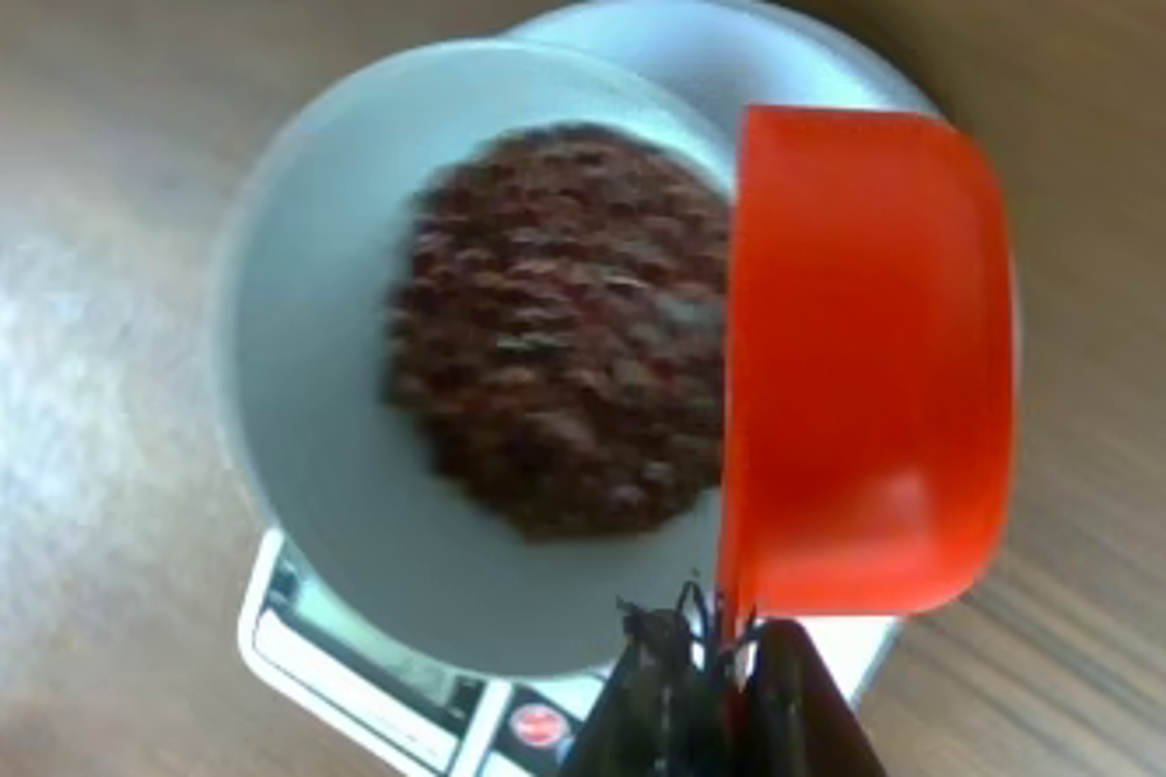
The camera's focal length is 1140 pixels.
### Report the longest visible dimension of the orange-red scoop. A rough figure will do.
Approximately 5 centimetres

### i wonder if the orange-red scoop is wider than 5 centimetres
No

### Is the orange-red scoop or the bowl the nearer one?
The orange-red scoop

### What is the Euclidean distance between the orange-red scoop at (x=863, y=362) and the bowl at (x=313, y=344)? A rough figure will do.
Approximately 17 centimetres

